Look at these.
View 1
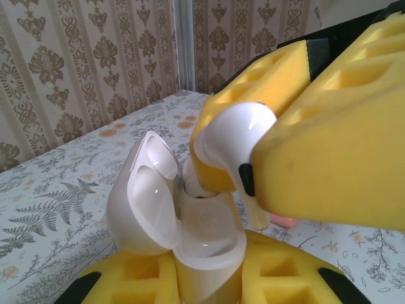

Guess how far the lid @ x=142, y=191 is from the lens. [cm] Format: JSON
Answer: {"value_cm": 6.8}
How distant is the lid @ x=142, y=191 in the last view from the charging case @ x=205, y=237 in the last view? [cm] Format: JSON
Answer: {"value_cm": 2.2}
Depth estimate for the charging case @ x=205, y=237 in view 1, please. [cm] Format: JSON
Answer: {"value_cm": 7.0}
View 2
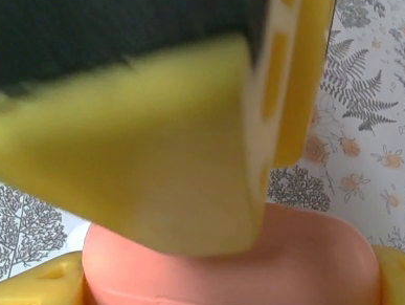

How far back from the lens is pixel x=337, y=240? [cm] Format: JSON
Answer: {"value_cm": 7.4}
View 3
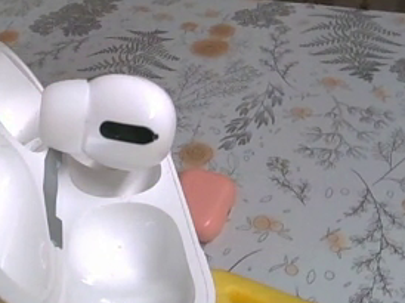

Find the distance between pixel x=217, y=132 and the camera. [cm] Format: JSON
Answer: {"value_cm": 49.6}
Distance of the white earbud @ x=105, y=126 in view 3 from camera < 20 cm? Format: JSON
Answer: {"value": true}
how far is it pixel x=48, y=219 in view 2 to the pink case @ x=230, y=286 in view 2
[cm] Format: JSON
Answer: {"value_cm": 22.5}
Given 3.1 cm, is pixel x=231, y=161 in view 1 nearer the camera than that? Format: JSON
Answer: {"value": false}
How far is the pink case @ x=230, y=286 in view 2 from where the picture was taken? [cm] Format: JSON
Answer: {"value_cm": 7.3}
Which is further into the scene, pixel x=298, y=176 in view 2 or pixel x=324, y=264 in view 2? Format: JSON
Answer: {"value": "pixel x=298, y=176 in view 2"}
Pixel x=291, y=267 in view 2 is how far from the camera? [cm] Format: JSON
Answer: {"value_cm": 7.2}
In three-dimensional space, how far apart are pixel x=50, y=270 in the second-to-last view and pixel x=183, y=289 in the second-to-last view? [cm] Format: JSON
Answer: {"value_cm": 3.1}
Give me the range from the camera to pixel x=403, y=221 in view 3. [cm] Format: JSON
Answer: {"value_cm": 41.6}
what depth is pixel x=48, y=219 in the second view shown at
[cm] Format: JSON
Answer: {"value_cm": 27.2}
